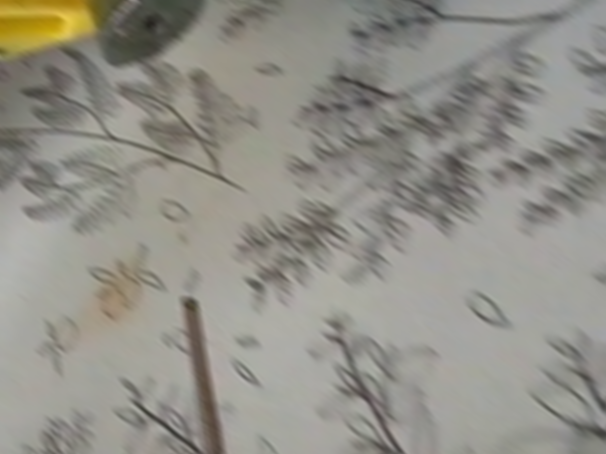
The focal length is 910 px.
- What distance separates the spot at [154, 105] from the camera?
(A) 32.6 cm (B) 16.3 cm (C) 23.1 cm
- (B) 16.3 cm
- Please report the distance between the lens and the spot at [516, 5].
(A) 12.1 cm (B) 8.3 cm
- (A) 12.1 cm
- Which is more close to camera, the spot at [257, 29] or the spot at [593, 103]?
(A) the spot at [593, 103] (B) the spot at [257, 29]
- (A) the spot at [593, 103]
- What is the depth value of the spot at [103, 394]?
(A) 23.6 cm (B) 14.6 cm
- (B) 14.6 cm
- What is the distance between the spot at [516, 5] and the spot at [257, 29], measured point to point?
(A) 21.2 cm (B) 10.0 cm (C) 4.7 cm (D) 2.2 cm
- (C) 4.7 cm
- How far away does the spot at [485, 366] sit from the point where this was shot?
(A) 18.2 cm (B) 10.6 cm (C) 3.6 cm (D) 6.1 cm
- (B) 10.6 cm
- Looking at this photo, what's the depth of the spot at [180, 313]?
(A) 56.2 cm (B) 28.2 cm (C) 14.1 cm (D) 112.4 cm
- (C) 14.1 cm
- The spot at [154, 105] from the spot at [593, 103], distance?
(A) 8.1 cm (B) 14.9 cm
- (A) 8.1 cm
